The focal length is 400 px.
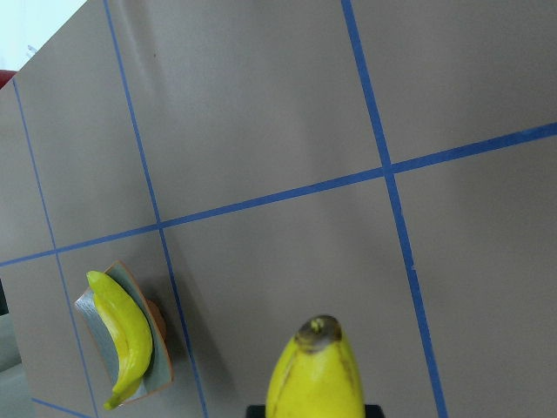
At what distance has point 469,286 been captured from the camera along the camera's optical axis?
1.252 ft

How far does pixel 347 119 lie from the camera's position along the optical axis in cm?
42.9

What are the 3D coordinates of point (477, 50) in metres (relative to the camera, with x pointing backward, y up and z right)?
(-0.346, 0.136, 0.172)

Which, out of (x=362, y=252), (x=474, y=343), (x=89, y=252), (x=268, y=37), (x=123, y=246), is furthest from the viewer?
(x=89, y=252)

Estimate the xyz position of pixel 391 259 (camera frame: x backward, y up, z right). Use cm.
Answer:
(-42.5, -5.5, 11.9)

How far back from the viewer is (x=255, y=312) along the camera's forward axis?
559 mm

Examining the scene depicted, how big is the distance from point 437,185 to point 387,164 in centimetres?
5.3

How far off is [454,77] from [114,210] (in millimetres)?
605

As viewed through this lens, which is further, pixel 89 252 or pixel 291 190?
pixel 89 252

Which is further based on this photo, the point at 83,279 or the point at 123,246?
the point at 83,279

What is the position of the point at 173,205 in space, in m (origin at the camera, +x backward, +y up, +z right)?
(-0.630, 0.004, -0.165)

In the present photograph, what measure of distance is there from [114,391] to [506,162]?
24.83 inches

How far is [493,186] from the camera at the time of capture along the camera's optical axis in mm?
356

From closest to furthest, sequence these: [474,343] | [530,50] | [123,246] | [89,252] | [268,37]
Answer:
1. [530,50]
2. [474,343]
3. [268,37]
4. [123,246]
5. [89,252]

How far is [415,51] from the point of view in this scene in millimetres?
377

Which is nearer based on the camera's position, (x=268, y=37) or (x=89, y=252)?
(x=268, y=37)

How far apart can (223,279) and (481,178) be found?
0.371m

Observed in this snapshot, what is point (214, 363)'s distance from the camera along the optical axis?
0.631 metres

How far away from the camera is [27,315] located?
1.083m

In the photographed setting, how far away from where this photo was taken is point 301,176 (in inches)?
18.78

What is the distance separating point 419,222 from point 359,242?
0.238 feet

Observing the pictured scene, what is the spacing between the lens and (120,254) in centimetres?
74.6

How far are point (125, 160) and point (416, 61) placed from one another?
504 mm
